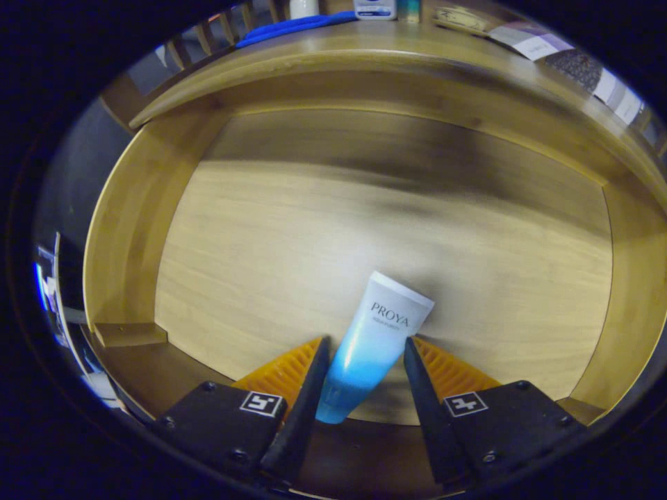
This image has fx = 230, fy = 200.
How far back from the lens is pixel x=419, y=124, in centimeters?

Along the camera's viewing axis, pixel x=419, y=124 is 17.4 centimeters out.

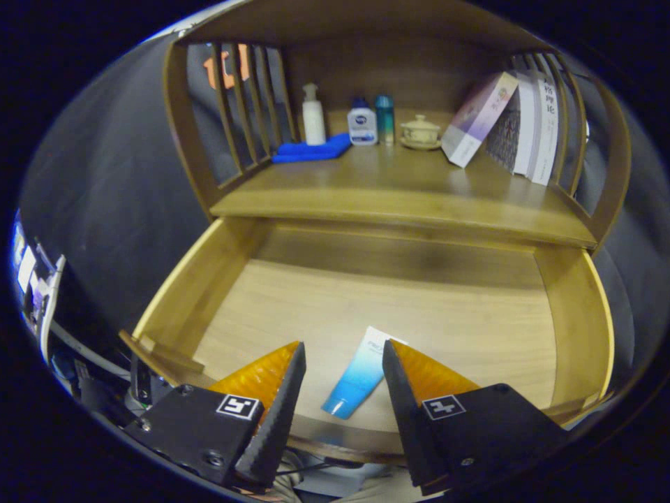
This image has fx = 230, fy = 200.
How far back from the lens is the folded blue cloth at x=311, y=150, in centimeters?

Along the camera's viewing axis, the folded blue cloth at x=311, y=150 is 39.0 centimeters out.

